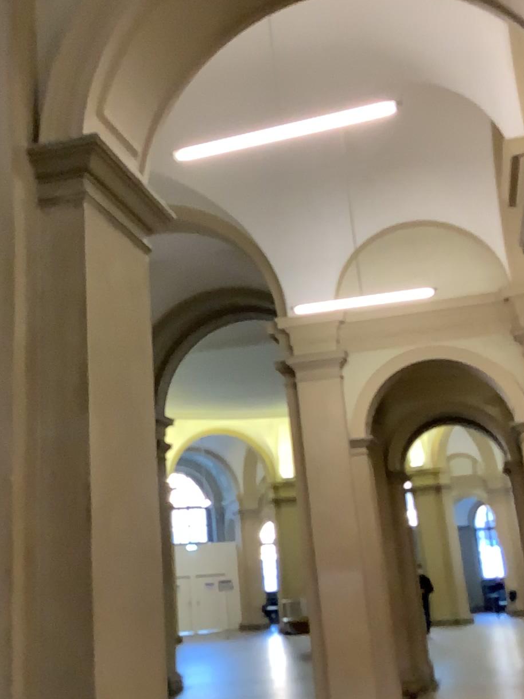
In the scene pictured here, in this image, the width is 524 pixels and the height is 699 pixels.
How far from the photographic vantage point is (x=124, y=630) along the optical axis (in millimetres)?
3003

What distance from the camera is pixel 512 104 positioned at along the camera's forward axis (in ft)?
11.3

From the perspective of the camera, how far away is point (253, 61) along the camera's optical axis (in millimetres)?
3991

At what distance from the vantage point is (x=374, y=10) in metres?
3.78

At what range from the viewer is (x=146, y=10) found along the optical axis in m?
3.37

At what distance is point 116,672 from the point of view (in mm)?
2913

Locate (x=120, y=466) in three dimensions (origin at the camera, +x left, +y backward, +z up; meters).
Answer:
(0.48, -3.06, -0.39)

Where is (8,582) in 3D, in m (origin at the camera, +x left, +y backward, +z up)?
(0.75, -2.70, -0.69)

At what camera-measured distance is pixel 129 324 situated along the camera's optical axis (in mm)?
3267

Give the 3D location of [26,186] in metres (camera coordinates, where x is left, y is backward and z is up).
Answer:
(0.84, -3.12, 0.58)

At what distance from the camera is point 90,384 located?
3.05 m

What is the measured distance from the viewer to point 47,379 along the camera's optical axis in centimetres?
299
